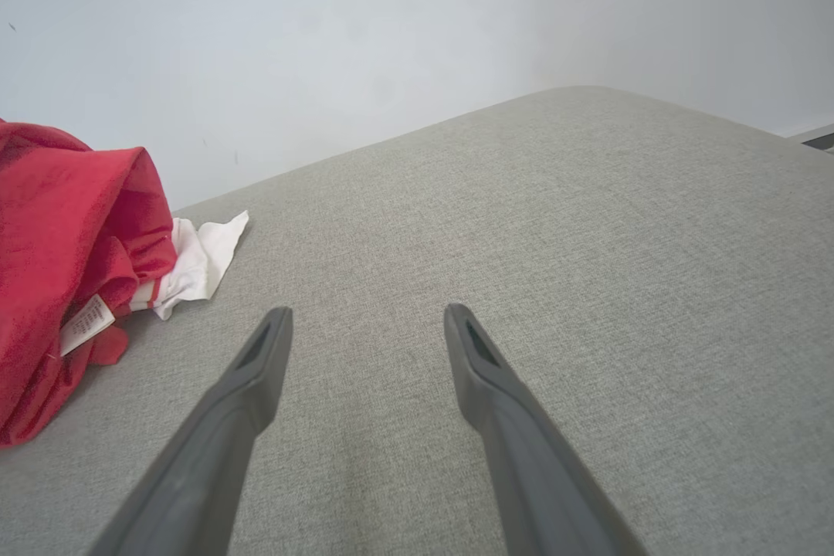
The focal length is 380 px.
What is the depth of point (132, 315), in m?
0.258
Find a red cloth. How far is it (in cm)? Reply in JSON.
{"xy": [46, 209], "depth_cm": 19.5}
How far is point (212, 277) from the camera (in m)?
0.263
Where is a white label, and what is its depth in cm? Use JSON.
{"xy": [88, 323], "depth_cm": 20.6}
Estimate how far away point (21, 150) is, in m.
0.203
